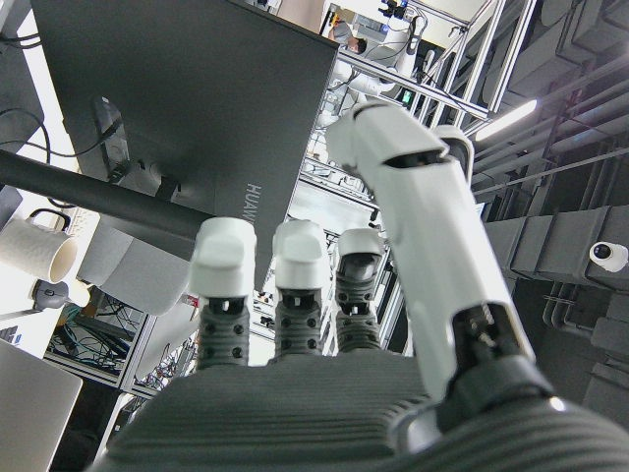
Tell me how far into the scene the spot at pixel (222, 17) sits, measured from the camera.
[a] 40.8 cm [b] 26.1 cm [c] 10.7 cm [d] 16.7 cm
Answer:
a
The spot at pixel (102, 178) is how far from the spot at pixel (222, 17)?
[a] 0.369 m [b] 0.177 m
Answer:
a
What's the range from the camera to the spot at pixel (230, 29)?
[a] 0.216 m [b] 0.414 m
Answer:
b
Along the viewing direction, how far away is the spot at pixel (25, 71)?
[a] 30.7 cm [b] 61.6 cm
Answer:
b
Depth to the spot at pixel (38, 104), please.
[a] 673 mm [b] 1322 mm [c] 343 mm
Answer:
a
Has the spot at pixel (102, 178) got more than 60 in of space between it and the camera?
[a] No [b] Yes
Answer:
a
